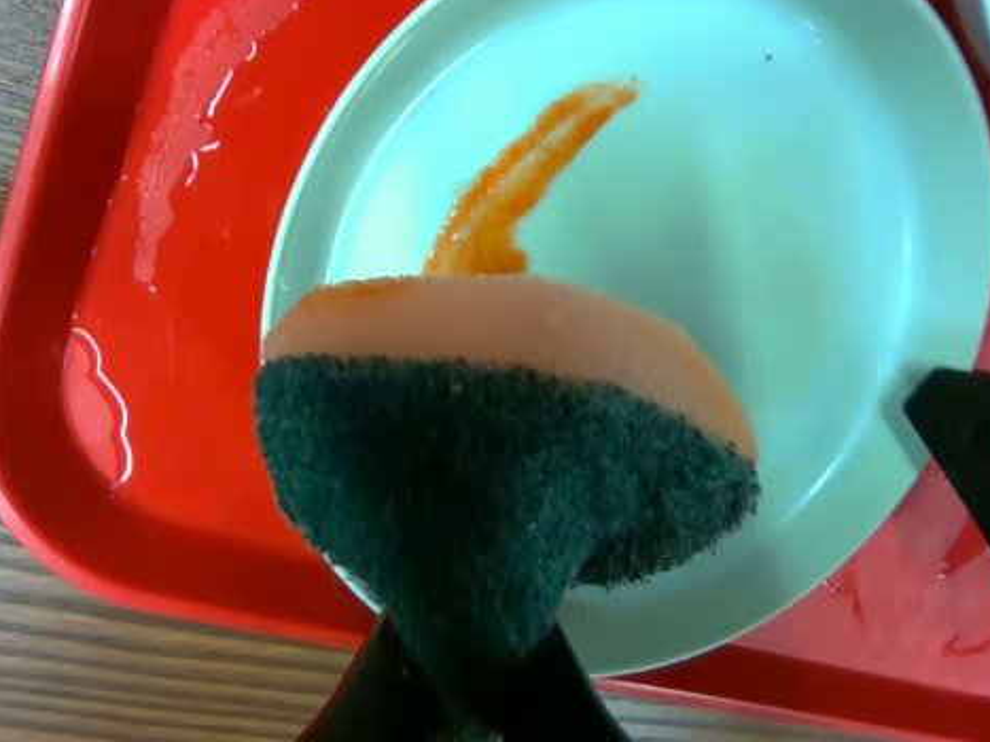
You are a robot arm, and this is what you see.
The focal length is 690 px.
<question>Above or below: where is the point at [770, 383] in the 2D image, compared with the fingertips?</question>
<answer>Above.</answer>
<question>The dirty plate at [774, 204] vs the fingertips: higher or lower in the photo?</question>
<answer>Higher.</answer>
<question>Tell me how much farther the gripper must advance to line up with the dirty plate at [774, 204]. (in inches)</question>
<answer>Approx. 4.0 in.</answer>
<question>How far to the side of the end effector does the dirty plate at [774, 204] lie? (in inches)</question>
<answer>3.0 in right.</answer>
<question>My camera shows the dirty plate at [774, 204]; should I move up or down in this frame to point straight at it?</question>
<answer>Up.</answer>
